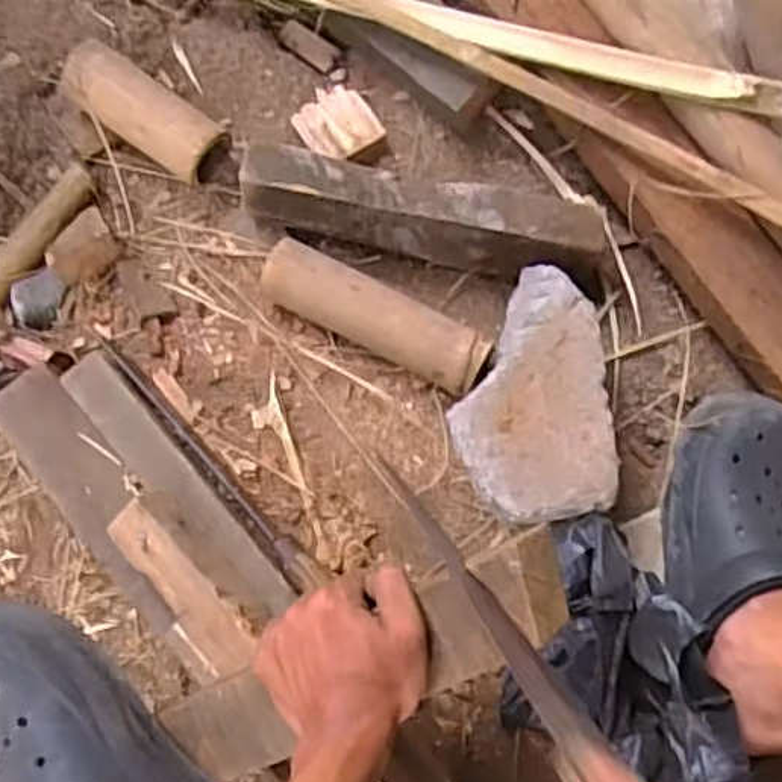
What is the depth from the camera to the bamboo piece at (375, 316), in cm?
67.1
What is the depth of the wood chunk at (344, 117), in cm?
71.3
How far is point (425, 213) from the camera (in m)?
0.646
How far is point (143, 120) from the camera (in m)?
0.679
